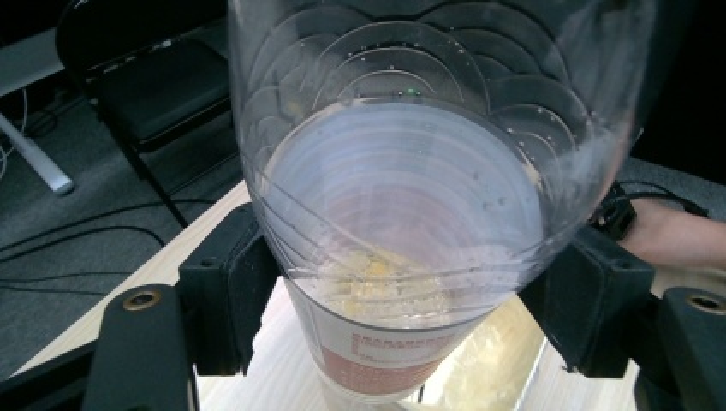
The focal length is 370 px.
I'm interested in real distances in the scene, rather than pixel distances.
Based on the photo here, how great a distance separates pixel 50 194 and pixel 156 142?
0.774 meters

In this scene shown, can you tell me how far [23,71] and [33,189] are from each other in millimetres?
461

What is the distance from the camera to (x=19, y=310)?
112.7 centimetres

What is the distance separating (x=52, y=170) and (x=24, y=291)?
531mm

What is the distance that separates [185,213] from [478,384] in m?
1.217

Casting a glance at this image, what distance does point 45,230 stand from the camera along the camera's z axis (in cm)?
132.0

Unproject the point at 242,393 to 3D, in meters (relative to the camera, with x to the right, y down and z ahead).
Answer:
(-0.121, 0.187, 0.370)

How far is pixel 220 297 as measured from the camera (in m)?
0.070

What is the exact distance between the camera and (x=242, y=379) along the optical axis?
1.241ft

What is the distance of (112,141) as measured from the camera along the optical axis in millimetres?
1614

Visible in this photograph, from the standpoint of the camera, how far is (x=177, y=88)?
3.555 ft

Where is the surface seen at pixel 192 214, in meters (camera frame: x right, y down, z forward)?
(-0.603, 0.032, 1.311)

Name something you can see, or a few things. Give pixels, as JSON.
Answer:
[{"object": "bottle", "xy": [403, 197]}]

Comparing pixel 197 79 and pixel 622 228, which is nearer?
pixel 622 228

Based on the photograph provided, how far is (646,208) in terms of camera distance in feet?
1.221

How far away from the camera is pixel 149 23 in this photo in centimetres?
85.2

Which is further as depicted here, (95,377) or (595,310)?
(595,310)

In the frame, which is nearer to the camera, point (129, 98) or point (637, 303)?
point (637, 303)
